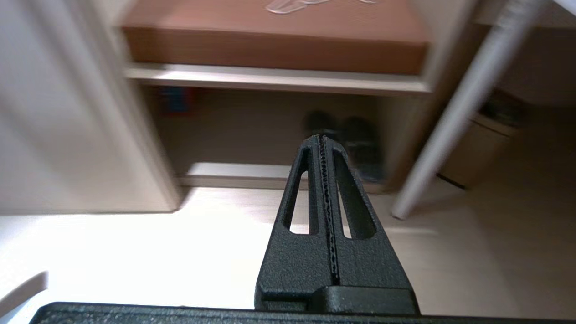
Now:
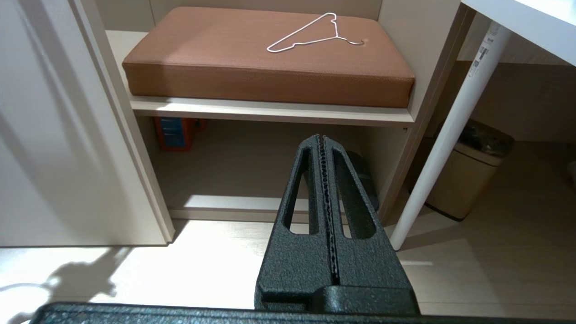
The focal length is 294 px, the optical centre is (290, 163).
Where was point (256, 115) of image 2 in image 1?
[259, 84]
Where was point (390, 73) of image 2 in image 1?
[402, 37]
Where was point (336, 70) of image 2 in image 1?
[343, 33]
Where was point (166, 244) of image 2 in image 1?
[171, 211]
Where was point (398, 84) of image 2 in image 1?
[409, 49]
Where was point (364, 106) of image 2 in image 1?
[372, 73]
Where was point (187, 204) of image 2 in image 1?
[191, 172]
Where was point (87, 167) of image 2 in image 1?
[88, 138]
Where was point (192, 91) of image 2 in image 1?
[191, 57]
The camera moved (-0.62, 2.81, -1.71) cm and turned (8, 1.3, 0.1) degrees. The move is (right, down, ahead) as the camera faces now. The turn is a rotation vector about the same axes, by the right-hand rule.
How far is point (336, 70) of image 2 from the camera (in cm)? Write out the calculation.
Match in image 1: (343, 33)
Lens distortion: small
Without the rotation = (343, 33) rotated by (-8, -1.3, -0.1) degrees = (334, 80)
Shift in y = 80 - 70 = 10 px
Pixels from centre = 80 - 163 = -83 px
Depth = (focal length * move down - pixels from centre * move ahead) / shift = (294 * 2.81 - (-83) * (-1.71)) / 10 = (826.14 - 141.93) / 10 = 684.21 / 10 = 68.4 cm
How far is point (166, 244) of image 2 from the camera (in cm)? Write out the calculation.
Match in image 1: (171, 211)
Lens distortion: small
Without the rotation = (171, 211) rotated by (-8, -1.3, -0.1) degrees = (159, 255)
Shift in y = 255 - 244 = 11 px
Pixels from centre = 255 - 163 = 92 px
Depth = (focal length * move down - pixels from centre * move ahead) / shift = (294 * 2.81 - 92 * (-1.71)) / 11 = (826.14 - (-157.32)) / 11 = 983.46 / 11 = 89.4 cm
